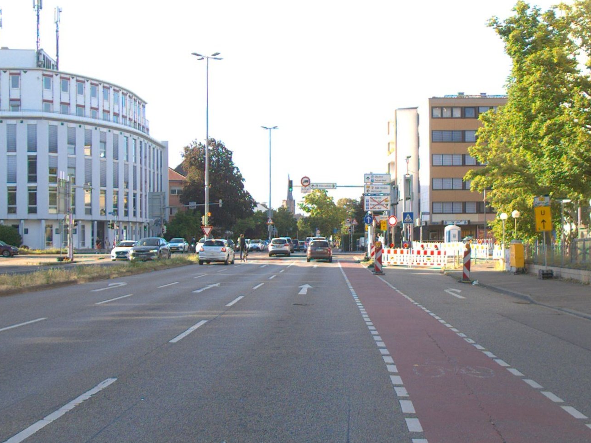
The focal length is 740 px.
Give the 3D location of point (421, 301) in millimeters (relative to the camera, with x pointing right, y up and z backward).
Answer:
(3253, -1966, -18947)

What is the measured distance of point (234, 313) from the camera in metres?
15.3

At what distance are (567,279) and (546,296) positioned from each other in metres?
6.08

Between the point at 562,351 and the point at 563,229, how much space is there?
28210mm

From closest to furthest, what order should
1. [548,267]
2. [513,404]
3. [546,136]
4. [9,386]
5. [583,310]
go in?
[513,404] → [9,386] → [583,310] → [546,136] → [548,267]

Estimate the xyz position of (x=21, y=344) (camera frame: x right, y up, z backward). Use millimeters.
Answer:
(-3939, -1691, -10696)

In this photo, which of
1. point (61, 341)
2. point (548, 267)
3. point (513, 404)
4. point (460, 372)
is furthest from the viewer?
point (548, 267)

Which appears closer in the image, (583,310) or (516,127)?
(583,310)

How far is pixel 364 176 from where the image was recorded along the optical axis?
54003 mm

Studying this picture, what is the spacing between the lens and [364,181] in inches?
2142

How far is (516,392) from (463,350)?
2.85 meters

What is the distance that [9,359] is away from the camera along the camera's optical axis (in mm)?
9371

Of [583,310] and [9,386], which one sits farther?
[583,310]

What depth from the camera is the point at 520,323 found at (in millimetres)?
13956

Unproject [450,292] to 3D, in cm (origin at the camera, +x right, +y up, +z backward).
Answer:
(478, -208, -2263)

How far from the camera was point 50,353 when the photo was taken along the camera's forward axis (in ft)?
32.0

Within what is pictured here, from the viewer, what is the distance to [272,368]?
873 cm

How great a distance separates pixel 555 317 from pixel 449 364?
23.5 ft

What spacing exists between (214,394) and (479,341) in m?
5.46

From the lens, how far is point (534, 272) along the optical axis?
1208 inches

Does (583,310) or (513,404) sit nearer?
(513,404)

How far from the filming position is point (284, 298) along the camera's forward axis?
19283mm

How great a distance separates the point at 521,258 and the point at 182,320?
2118cm
